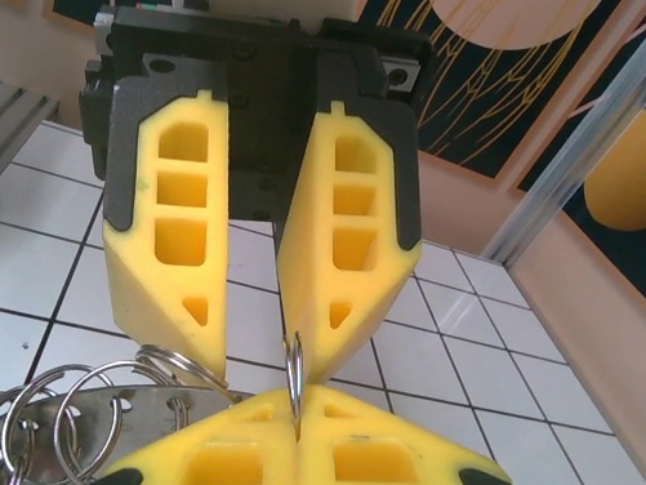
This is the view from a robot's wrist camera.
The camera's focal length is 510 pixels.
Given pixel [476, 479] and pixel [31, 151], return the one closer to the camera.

It looks like pixel [476, 479] is nearer.

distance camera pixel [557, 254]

Maybe 0.802 meters.

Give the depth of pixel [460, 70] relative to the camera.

Looks like 0.699 meters.

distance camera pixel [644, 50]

Its depth is about 0.706 meters.

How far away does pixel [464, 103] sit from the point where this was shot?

Depth: 0.729 meters.

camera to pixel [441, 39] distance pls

Maybe 0.670 meters.

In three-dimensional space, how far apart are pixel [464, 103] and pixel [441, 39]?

Approximately 0.102 meters.

